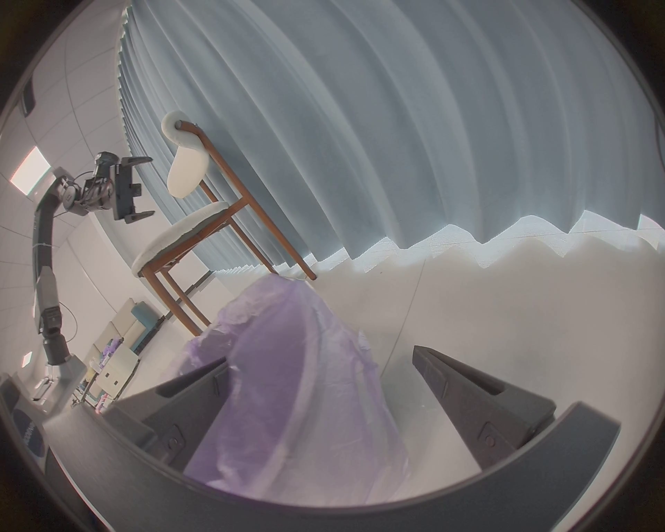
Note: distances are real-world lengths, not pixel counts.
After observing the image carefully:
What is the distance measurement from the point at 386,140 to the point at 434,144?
0.107 m

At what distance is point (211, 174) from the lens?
27.61 inches

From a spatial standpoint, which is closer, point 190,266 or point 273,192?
point 273,192

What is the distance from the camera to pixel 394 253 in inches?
21.45

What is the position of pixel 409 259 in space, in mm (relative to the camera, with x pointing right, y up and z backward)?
(221, 19, -481)

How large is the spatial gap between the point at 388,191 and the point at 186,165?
0.700 meters

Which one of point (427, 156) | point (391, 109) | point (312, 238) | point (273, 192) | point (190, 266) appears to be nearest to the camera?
point (391, 109)

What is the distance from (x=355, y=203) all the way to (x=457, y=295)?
368 mm

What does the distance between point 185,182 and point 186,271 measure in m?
3.140

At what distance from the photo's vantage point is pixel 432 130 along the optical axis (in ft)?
0.947

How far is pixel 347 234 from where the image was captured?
1.813 feet

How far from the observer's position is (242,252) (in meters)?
1.244

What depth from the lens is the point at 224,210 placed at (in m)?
0.511

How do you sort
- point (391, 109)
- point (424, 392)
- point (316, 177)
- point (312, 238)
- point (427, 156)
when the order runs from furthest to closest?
1. point (312, 238)
2. point (316, 177)
3. point (427, 156)
4. point (391, 109)
5. point (424, 392)

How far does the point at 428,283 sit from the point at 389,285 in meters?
0.101

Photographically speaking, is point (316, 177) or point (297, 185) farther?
point (297, 185)

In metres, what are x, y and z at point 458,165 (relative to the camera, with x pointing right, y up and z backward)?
(0.248, 0.197, -0.276)

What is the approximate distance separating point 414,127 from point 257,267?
1.270 meters

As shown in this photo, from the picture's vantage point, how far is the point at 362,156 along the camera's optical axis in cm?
35.5

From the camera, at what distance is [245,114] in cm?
46.2

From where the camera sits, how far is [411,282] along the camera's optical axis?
1.354 feet

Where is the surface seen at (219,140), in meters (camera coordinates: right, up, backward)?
(-0.456, 0.507, -0.560)

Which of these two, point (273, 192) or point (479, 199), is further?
point (273, 192)
